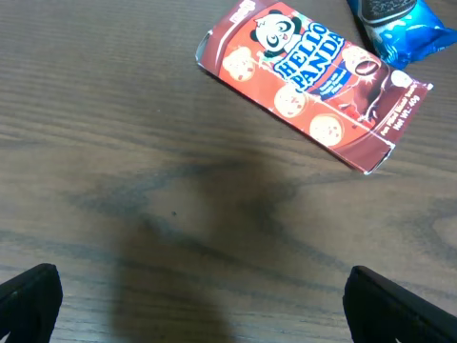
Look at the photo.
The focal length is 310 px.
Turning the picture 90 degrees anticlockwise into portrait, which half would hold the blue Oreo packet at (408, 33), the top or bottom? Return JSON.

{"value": "top"}

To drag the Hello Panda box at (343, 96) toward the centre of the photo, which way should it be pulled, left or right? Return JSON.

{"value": "left"}

